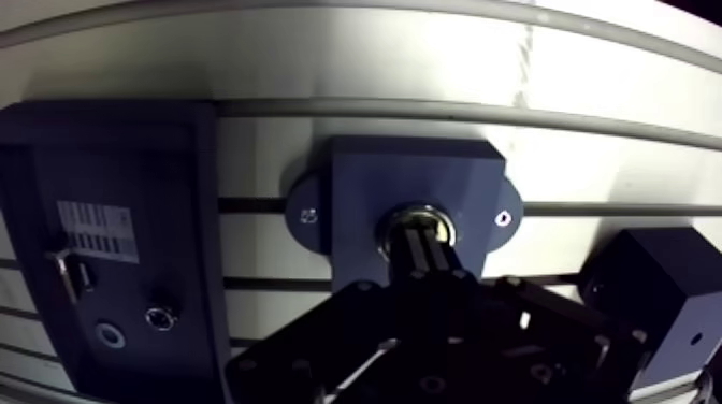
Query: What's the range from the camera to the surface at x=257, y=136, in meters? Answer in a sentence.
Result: The camera sees the surface at x=257, y=136 at a depth of 0.186 m.
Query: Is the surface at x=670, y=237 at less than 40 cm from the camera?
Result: yes
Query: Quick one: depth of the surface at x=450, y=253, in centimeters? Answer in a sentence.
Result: In camera coordinates, the surface at x=450, y=253 has a depth of 16.0 cm.
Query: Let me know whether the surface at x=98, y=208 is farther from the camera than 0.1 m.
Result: yes
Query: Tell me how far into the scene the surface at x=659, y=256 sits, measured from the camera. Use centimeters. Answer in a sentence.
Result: From the lens, the surface at x=659, y=256 is about 18.5 cm away.
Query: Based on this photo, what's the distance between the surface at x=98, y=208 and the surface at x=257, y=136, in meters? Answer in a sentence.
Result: The vector from the surface at x=98, y=208 to the surface at x=257, y=136 has a length of 0.099 m.
